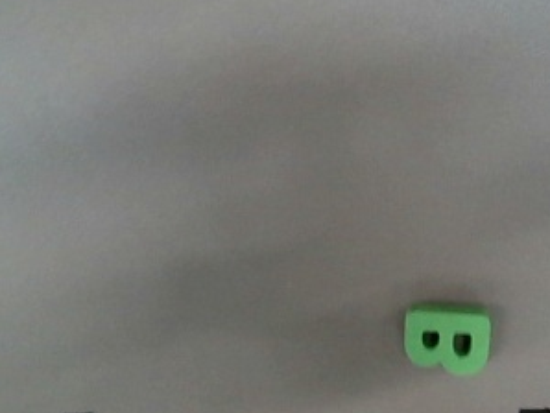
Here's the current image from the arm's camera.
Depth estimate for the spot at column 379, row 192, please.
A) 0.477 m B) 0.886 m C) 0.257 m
C) 0.257 m
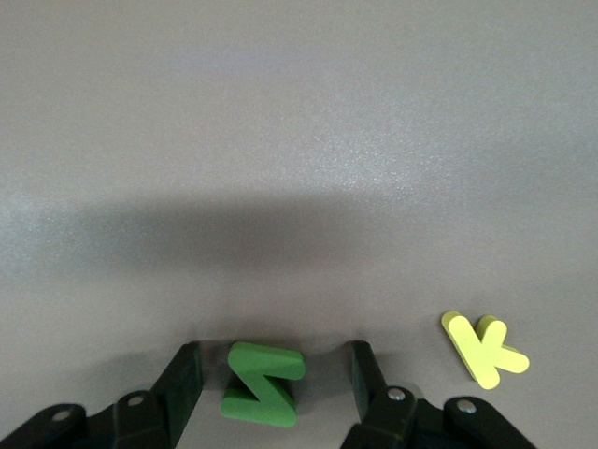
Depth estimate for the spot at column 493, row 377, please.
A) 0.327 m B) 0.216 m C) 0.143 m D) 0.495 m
C) 0.143 m
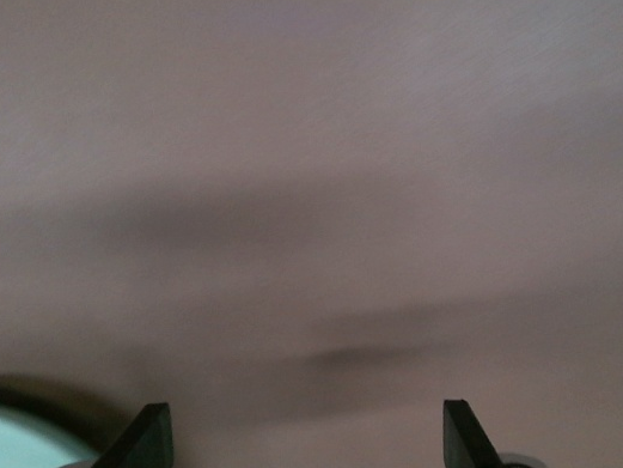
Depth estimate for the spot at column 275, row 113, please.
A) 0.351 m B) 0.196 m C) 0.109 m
B) 0.196 m
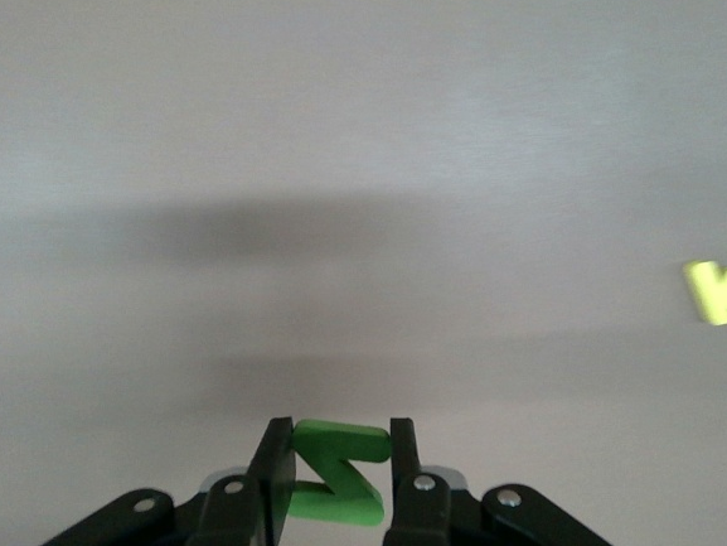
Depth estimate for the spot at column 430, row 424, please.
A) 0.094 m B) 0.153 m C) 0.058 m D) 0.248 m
D) 0.248 m
